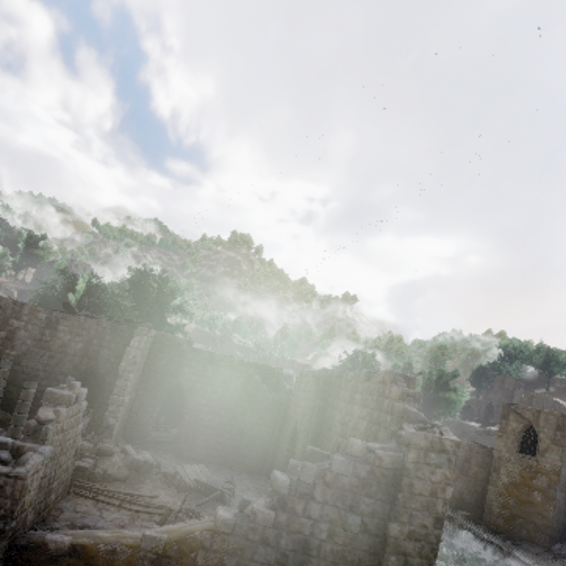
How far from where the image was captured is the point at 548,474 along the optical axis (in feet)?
140

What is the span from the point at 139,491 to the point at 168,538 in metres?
9.95

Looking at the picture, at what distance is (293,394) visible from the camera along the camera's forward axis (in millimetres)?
29440

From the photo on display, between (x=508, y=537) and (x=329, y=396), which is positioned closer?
(x=329, y=396)

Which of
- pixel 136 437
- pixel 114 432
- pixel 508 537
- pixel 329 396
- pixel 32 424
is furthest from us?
pixel 508 537

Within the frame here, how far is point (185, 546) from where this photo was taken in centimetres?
1128

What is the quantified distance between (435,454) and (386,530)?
7.14 feet

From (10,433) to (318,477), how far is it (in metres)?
14.3

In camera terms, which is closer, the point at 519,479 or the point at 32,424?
the point at 32,424

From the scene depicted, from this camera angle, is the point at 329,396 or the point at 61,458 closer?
the point at 61,458

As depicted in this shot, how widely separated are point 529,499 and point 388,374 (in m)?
37.1

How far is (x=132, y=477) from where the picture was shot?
71.6ft

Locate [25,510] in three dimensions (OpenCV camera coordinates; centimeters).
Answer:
(-595, 532, 1124)

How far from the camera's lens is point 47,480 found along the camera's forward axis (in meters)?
14.2

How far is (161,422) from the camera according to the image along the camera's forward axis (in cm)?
3622

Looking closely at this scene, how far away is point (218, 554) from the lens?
37.3 feet

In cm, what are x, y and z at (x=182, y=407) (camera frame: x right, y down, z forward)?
(-815, 1023, 3972)

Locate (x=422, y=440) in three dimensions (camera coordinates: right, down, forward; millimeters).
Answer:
(3420, 3917, 12104)

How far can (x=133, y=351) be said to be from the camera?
26570mm

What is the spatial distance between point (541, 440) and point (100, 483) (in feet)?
128

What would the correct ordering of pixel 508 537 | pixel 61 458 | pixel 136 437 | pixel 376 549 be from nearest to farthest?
pixel 376 549 < pixel 61 458 < pixel 136 437 < pixel 508 537

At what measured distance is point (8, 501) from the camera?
10479 millimetres

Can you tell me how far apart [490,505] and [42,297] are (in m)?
45.0
